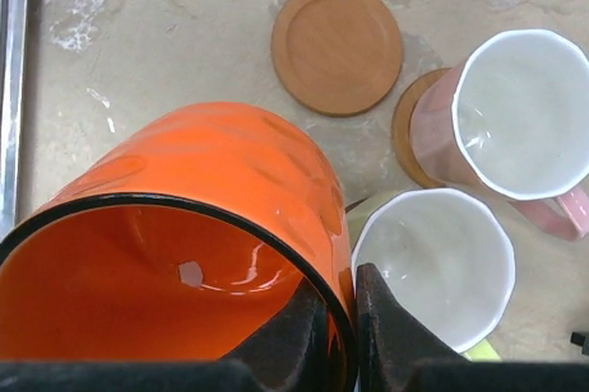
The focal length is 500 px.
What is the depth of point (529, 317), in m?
0.376
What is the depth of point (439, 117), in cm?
25.7
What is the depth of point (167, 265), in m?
0.175
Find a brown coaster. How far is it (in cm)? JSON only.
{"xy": [337, 51], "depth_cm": 33.8}
